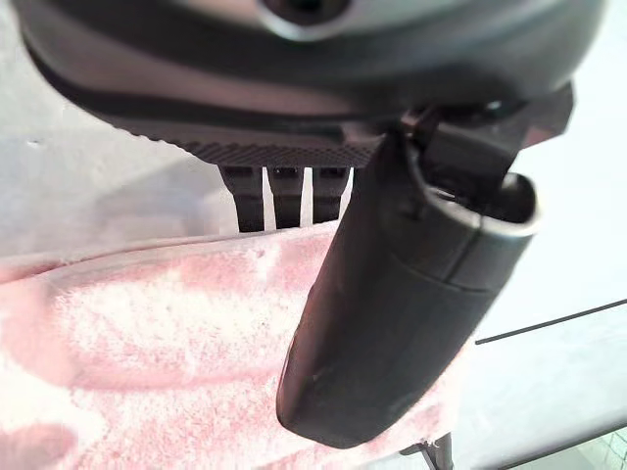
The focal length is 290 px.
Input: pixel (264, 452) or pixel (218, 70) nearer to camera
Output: Pixel (218, 70)
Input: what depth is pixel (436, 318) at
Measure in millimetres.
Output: 54 mm
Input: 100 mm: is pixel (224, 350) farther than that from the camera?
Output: Yes
